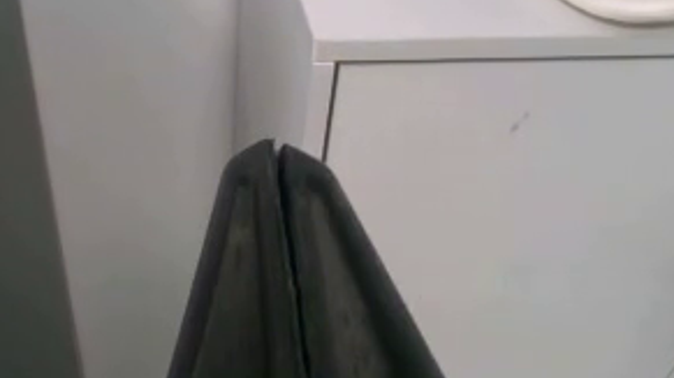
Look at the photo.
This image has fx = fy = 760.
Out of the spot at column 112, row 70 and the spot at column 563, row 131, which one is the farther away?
the spot at column 112, row 70

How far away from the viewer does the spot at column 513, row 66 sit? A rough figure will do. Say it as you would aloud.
three hundred nine millimetres

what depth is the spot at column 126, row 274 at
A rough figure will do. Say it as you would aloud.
seven hundred fourteen millimetres

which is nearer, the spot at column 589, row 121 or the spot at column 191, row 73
the spot at column 589, row 121

